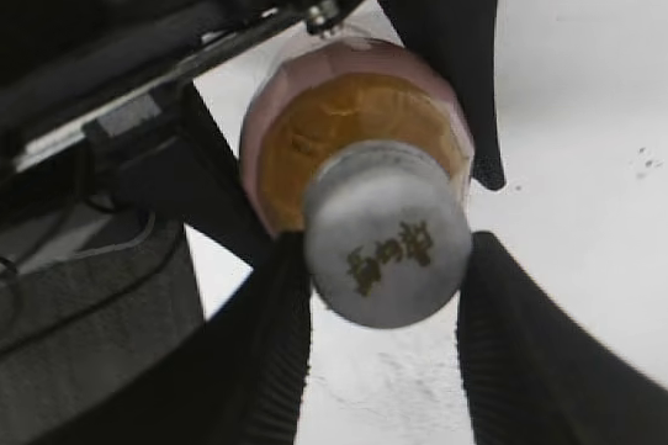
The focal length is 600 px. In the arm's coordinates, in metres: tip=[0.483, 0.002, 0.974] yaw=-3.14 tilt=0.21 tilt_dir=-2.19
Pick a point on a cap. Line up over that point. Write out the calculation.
Cap: at (387, 234)
Going straight down, the gripper lands at: (387, 279)
Gap right in the picture: about -0.003 m
Gap up in the picture: about 0.018 m
Picture right, in the arm's axes = (cos(yaw), sin(yaw)) = (cos(-3.14), sin(-3.14)) = (-1.000, -0.002)
Picture up, in the arm's axes = (-sin(yaw), cos(yaw)) = (0.002, -1.000)
Move = gap right * picture right + gap up * picture up = -0.003 * (-1.000, -0.002) + 0.018 * (0.002, -1.000) = (0.003, -0.018) m
New position = tip + move = (0.483, 0.002) + (0.003, -0.018) = (0.486, -0.016) m
Length of the move = sqrt(0.003^2 + (-0.018)^2) = 0.018 m
Lined up to begin with (within 0.02 m)? 0.018 < 0.02, so yes
